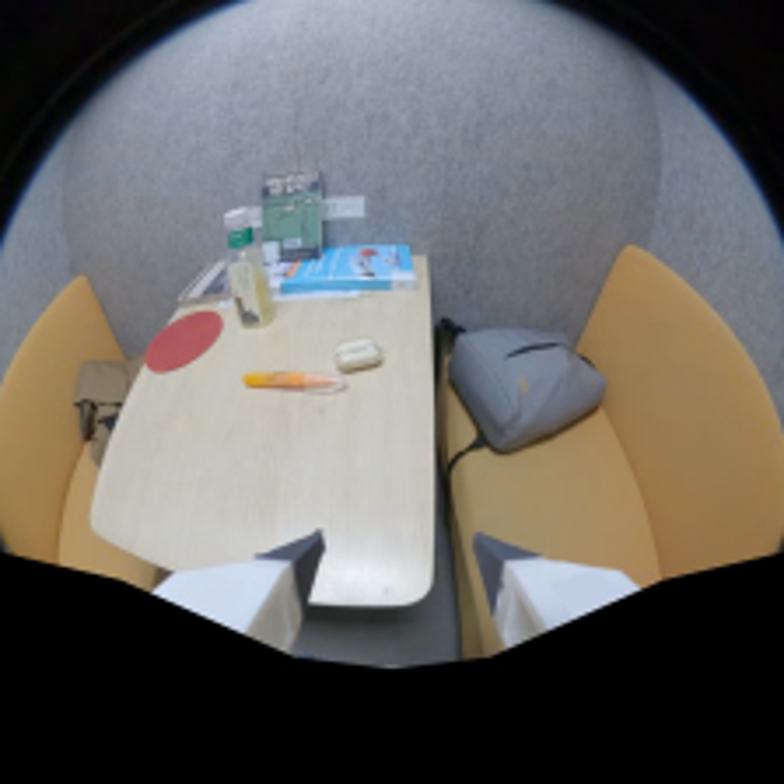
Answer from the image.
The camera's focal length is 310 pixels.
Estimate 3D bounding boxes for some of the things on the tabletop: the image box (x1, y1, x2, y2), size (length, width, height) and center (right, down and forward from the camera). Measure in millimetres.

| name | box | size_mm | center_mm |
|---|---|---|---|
| orange marker | [242, 371, 346, 392] | [136, 18, 17] | [-128, -12, 372] |

